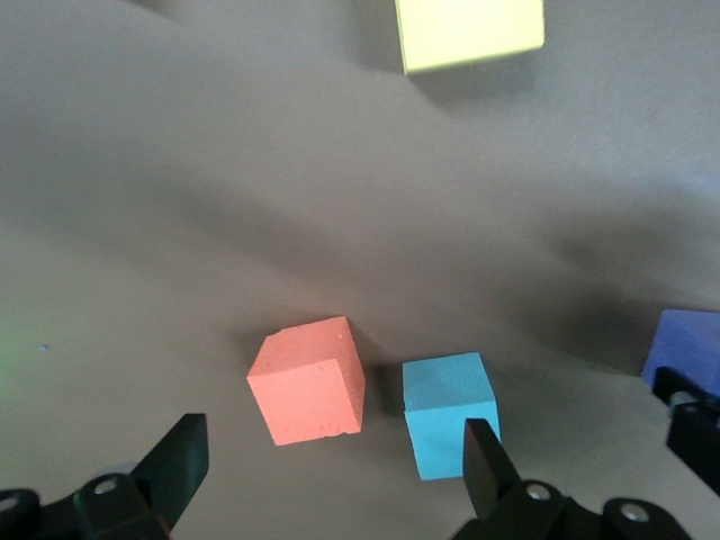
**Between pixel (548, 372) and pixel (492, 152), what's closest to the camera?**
pixel (492, 152)

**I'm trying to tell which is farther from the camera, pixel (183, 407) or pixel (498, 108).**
pixel (183, 407)

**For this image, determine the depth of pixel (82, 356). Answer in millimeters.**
roughly 354 mm

